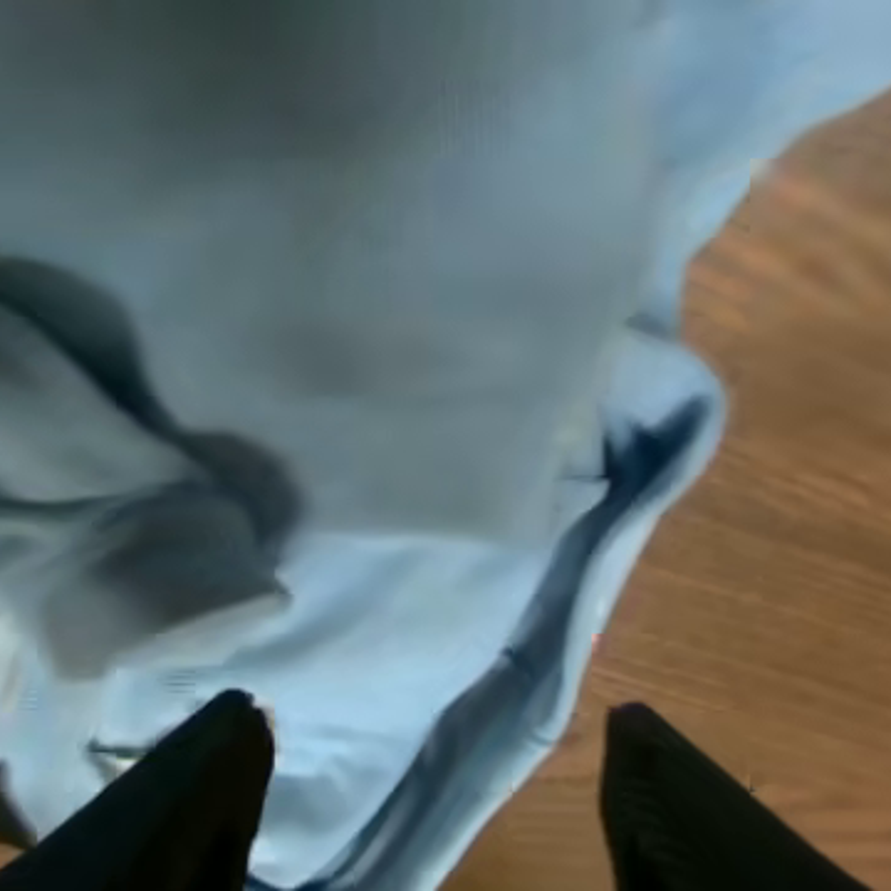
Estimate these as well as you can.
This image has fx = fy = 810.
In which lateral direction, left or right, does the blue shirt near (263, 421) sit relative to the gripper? It's left for the blue shirt near (263, 421).
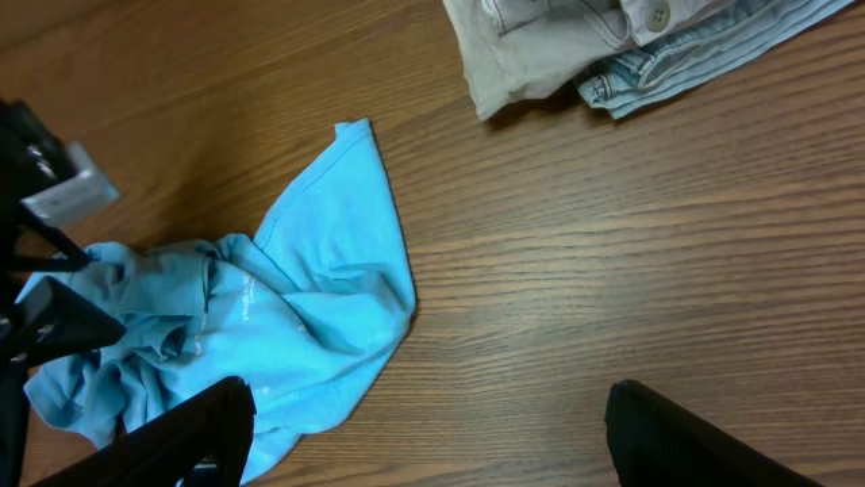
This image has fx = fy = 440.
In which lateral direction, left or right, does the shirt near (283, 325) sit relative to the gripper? It's left for the shirt near (283, 325).
